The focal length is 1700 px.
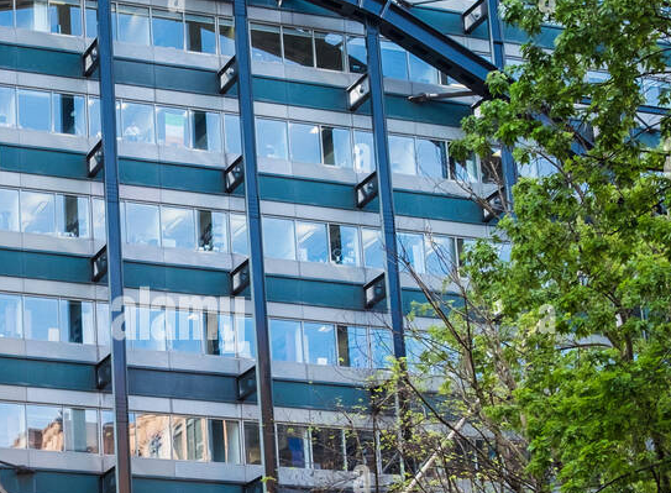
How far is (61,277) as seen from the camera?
161 ft

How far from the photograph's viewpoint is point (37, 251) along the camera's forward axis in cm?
4893

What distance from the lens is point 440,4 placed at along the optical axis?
60.1m

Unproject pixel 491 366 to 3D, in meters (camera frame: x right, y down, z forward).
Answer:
(2.63, 2.04, 29.14)

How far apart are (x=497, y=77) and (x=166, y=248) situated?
93.1ft

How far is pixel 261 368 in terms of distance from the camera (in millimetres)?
48763

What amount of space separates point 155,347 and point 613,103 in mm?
28618

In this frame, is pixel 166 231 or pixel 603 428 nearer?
pixel 603 428

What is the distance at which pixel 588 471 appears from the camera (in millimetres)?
20721

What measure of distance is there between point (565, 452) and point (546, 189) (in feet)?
12.0

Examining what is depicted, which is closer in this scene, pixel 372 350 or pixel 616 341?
pixel 616 341

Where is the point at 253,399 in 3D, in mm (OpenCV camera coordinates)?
(-2369, 4467, 49578)

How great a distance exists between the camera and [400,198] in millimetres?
55270

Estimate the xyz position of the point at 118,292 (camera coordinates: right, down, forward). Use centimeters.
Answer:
(-612, 127, 4775)

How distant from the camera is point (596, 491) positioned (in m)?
21.7

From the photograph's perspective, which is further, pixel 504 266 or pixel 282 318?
pixel 282 318

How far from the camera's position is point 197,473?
48.0m

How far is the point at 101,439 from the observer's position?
157ft

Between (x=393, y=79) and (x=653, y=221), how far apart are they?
37.2m

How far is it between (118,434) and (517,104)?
26326 millimetres

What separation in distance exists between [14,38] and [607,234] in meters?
32.7
